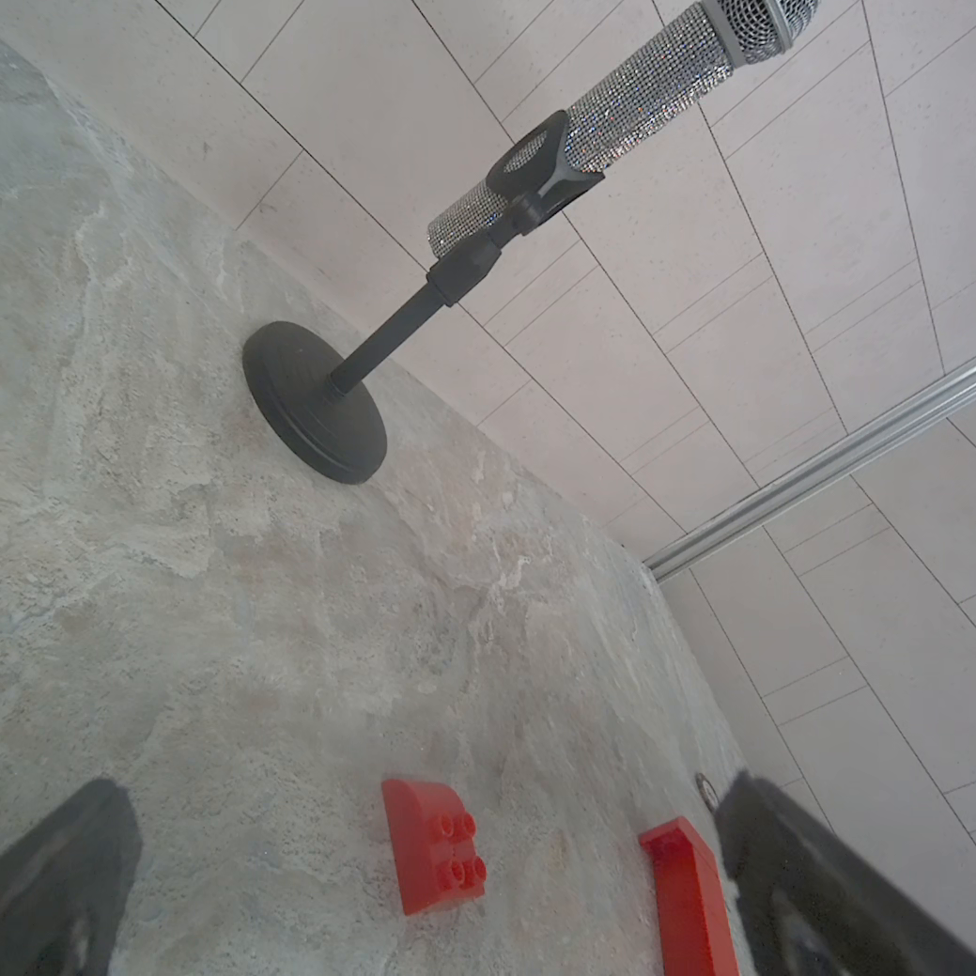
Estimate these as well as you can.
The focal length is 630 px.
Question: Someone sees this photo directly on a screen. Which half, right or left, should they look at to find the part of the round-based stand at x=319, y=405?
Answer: left

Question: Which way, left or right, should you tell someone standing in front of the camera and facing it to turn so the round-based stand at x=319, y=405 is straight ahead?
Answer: right

